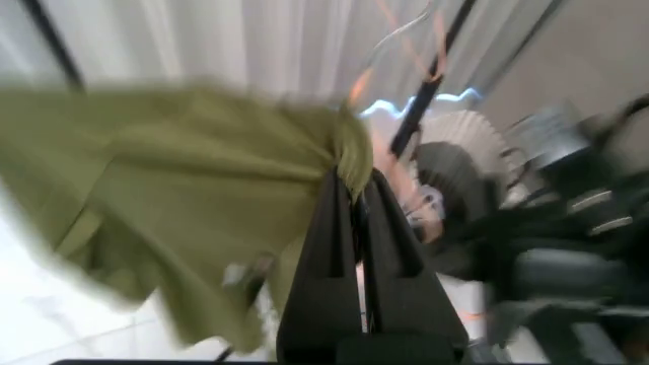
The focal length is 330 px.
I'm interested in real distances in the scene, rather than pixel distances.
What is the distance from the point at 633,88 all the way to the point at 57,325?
2098 mm

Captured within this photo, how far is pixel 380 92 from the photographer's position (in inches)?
65.41

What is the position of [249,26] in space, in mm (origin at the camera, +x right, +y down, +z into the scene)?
(-252, -552, 1142)

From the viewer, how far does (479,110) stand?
1766 mm

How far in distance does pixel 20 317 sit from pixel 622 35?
2.22m

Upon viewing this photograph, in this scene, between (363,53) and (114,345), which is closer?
(114,345)

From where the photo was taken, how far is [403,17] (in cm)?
131.1

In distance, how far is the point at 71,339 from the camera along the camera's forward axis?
99.6 centimetres

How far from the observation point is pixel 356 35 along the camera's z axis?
129.7 centimetres

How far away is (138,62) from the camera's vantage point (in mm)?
1127

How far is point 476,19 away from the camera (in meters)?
1.41

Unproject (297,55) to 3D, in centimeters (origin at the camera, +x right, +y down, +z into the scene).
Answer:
(-9.6, -50.2, 126.9)

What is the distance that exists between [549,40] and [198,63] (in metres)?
1.45

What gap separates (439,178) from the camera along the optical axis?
1381 millimetres

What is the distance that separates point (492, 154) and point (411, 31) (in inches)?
25.22

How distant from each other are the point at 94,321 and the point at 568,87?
1968 millimetres

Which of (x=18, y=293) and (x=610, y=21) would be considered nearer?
(x=18, y=293)

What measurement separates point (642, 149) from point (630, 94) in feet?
0.67

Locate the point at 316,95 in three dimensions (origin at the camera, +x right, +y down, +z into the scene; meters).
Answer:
(-0.025, -0.406, 1.497)

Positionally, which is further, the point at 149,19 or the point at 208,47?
the point at 208,47

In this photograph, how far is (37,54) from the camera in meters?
0.99
